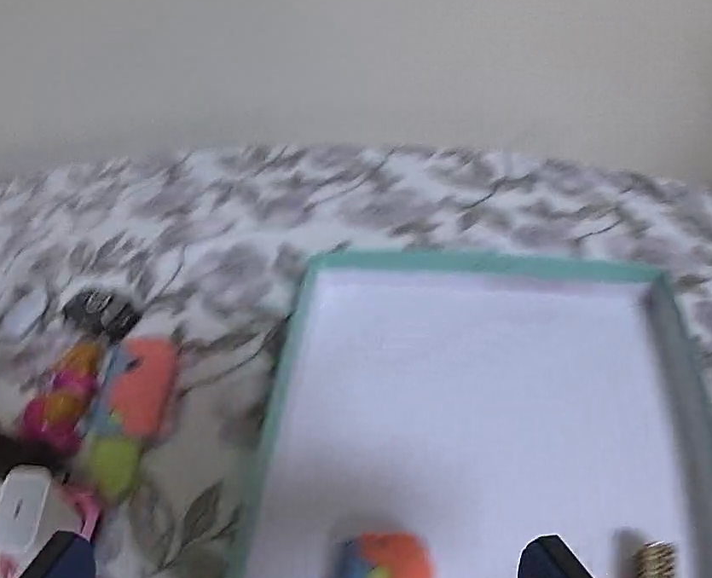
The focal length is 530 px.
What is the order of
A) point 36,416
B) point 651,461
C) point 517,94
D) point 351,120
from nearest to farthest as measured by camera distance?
point 651,461, point 36,416, point 517,94, point 351,120

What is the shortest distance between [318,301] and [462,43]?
0.928 ft

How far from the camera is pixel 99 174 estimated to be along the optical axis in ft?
1.798

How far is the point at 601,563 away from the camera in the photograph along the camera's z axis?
0.199 metres

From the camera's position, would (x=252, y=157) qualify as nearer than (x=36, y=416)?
No

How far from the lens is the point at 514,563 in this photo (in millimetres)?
205

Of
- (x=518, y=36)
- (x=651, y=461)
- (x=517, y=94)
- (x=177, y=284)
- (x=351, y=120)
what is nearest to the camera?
(x=651, y=461)

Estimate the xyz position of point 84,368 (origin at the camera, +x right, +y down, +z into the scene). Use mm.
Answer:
(-168, 45, 293)

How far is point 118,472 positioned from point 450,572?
0.585 feet

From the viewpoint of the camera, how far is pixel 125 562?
22.0 centimetres

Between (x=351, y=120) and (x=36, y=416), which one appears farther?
(x=351, y=120)

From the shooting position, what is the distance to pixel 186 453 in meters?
0.267

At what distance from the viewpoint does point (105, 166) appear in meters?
0.562

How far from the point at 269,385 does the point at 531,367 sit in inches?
5.97

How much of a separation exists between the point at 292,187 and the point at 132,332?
0.190 m

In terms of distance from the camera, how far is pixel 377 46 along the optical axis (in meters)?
0.454

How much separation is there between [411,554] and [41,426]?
0.214m

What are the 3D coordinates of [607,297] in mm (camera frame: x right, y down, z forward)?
(165, 0, 317)

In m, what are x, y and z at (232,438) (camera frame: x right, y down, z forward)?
(-0.067, 0.081, 0.272)

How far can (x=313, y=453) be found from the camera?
0.257 metres

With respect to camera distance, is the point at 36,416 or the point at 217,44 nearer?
the point at 36,416

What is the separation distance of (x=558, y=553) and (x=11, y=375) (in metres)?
0.381

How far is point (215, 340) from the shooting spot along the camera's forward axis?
328mm
